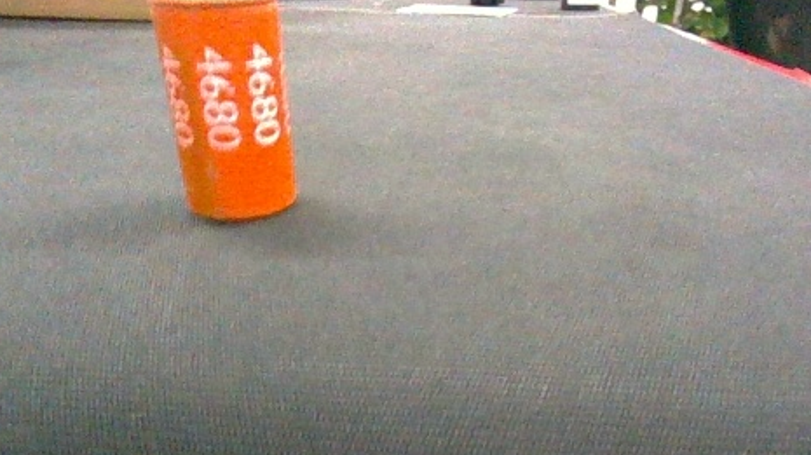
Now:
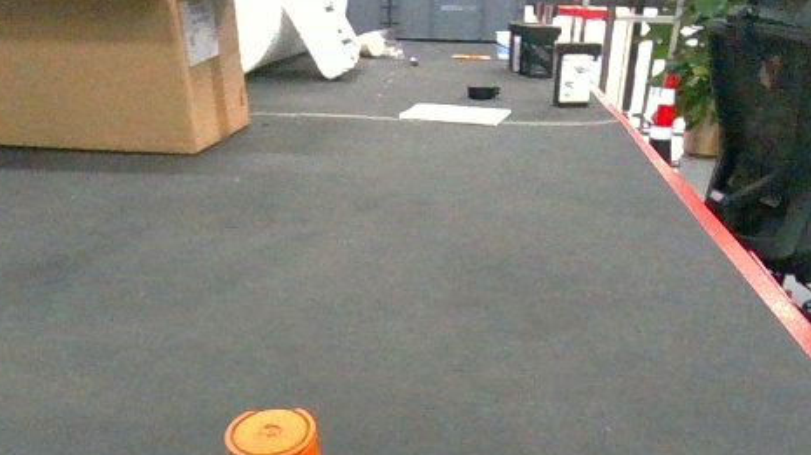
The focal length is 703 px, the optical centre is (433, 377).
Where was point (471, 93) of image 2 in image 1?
[474, 0]
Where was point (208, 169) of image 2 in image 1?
hidden
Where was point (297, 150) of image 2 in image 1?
[285, 21]
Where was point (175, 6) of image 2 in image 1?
out of view
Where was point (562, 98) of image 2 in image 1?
out of view
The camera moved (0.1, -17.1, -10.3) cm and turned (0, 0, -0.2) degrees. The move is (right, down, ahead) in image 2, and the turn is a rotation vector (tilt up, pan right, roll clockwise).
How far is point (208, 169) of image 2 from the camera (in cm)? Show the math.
In image 1: hidden, so can't triangulate
Depth by eye ≈ 108.2 cm
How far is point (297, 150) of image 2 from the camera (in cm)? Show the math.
In image 1: (285, 21)
Lens distortion: small
With the camera's turn undone = (285, 21) rotated by (0, 0, 0.2) degrees = (286, 20)
Shift in y = 20 − 150 = -130 px
Pixels from centre = 20 − 377 = -357 px
Depth = (focal length × move down − pixels from centre × move ahead) / shift = (703 × (-17.1) − (-357) × (-10.3)) / (-130) = (-12021.3 − 3677.1) / (-130) = -15698.4 / (-130) = 120.8 cm
